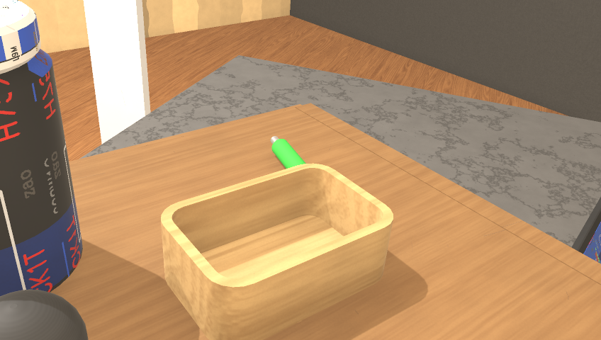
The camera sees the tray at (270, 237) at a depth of 10.8 in.
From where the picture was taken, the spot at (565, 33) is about 106.8 in away.
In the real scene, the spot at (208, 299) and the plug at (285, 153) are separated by 5.7 in, point to point.
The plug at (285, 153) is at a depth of 13.3 in.
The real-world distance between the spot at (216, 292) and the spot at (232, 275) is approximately 1.8 in.
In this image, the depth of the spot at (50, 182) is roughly 8.3 in.
